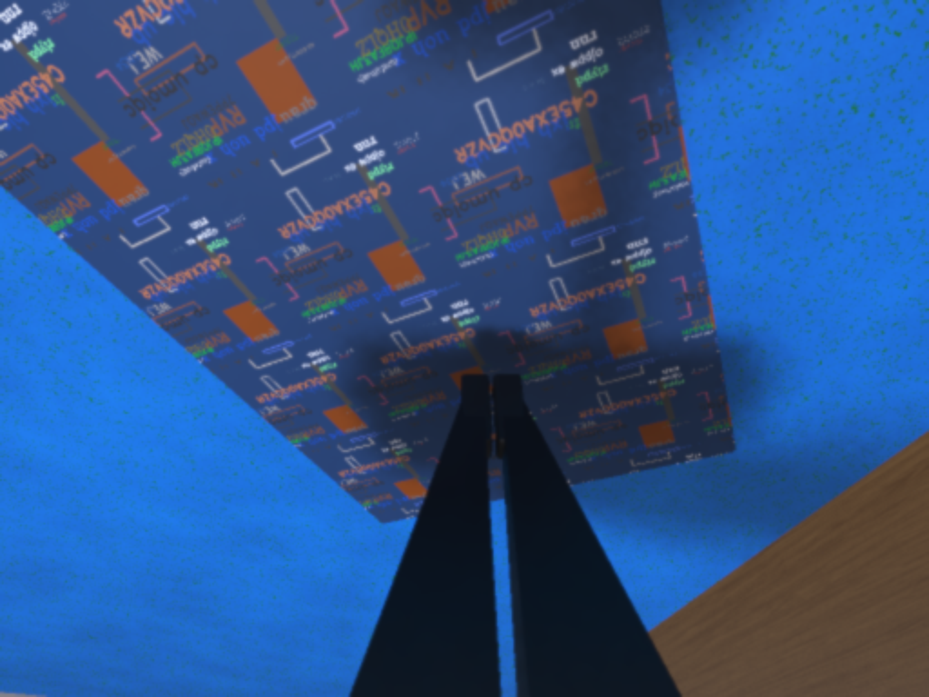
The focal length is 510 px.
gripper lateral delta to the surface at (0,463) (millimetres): 235 left
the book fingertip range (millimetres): 55
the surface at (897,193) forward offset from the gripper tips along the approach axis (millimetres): 33
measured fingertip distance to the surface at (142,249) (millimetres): 109
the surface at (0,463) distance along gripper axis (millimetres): 44
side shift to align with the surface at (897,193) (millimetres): 113 right
